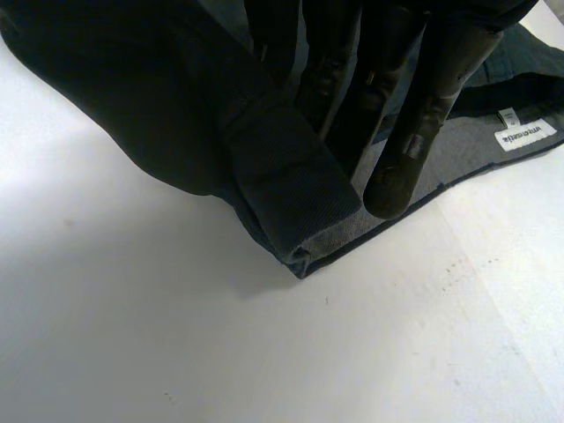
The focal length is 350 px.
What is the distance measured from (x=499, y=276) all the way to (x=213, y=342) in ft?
0.562

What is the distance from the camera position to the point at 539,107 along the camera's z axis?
0.288 meters

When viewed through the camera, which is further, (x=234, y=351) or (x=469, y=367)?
(x=469, y=367)

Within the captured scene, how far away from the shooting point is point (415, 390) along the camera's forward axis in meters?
0.150

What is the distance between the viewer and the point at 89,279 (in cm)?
11.7

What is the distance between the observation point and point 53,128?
133mm

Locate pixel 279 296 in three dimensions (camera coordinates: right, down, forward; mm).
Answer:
(0, 35, 140)

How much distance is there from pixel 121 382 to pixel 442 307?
147mm

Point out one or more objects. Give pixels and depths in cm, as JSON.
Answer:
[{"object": "small white label", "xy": [522, 136], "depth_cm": 26.9}]

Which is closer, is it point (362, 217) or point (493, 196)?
point (362, 217)

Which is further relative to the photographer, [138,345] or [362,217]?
[362,217]

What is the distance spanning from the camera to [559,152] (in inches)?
11.97

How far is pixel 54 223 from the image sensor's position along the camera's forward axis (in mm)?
119

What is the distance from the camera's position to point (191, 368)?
4.66 inches

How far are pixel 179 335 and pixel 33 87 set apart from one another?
0.112m

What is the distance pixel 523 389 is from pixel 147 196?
0.205 m

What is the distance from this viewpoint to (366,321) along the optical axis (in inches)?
6.00

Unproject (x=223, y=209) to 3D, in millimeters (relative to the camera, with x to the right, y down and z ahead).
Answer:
(-23, 0, 145)
